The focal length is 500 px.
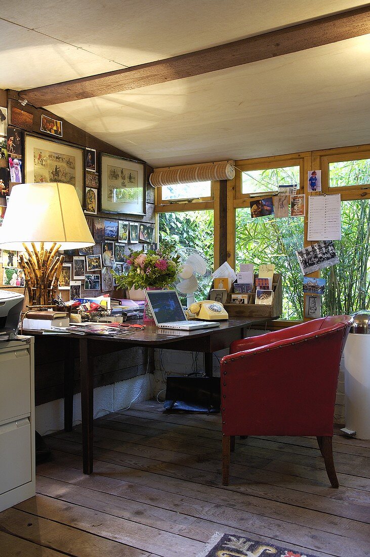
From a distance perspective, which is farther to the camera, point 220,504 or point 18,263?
point 18,263

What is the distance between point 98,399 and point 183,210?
1725 mm

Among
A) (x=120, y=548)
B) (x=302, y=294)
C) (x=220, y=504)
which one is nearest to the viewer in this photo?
(x=120, y=548)

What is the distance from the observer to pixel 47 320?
279cm

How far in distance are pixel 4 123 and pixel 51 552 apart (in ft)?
7.80

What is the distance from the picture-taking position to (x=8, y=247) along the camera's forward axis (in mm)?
3064

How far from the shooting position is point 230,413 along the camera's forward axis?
251 cm

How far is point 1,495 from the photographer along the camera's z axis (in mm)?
2234

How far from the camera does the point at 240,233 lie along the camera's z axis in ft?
13.4

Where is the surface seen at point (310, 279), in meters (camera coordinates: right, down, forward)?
(0.95, 0.01, 3.76)

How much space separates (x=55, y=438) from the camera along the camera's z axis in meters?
3.25

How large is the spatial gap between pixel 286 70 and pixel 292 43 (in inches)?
13.8

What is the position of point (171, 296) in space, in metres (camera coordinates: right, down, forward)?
(-0.09, 0.12, 3.26)

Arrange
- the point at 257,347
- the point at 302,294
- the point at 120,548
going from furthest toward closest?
the point at 302,294 > the point at 257,347 > the point at 120,548

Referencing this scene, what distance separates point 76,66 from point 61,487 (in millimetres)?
2235

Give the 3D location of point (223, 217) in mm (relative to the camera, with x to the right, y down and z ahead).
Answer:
(319, -501, 4117)

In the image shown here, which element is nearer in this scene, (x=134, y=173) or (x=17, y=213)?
(x=17, y=213)

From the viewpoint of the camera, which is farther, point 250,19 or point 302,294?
point 302,294

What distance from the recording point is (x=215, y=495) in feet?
7.91

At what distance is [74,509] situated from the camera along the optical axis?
2.27 meters

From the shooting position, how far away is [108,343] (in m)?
2.72

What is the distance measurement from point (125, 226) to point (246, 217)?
39.3 inches

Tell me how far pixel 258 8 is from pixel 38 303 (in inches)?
79.0
